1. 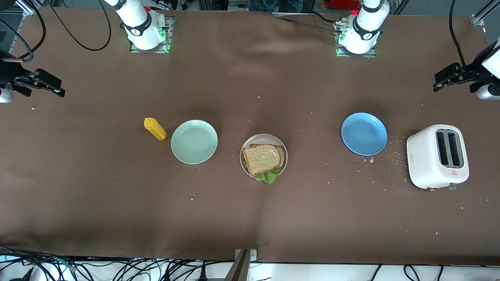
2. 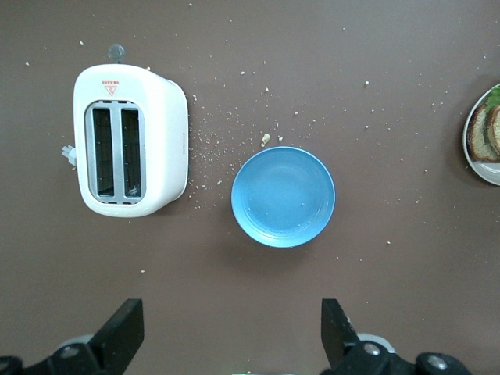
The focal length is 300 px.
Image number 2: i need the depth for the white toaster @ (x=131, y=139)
Around 44.7 centimeters.
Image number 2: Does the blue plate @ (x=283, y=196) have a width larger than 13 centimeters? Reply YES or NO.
YES.
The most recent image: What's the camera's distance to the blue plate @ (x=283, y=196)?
Around 59.3 centimeters.
